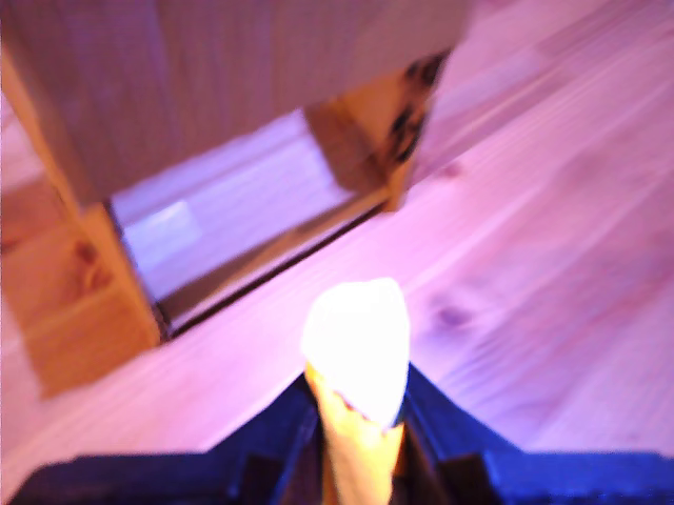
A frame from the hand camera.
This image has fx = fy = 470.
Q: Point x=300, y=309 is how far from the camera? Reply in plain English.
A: From the viewpoint of this photo, point x=300, y=309 is 26.6 centimeters away.
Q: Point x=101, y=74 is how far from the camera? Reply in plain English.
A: From the viewpoint of this photo, point x=101, y=74 is 12.6 centimeters away.
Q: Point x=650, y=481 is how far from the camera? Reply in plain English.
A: From the viewpoint of this photo, point x=650, y=481 is 5.4 centimeters away.
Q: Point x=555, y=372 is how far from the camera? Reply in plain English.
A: From the viewpoint of this photo, point x=555, y=372 is 26.1 centimeters away.
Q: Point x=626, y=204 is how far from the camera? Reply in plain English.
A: From the viewpoint of this photo, point x=626, y=204 is 34.5 centimeters away.
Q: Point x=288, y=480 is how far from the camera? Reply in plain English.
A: From the viewpoint of this photo, point x=288, y=480 is 7.1 centimeters away.
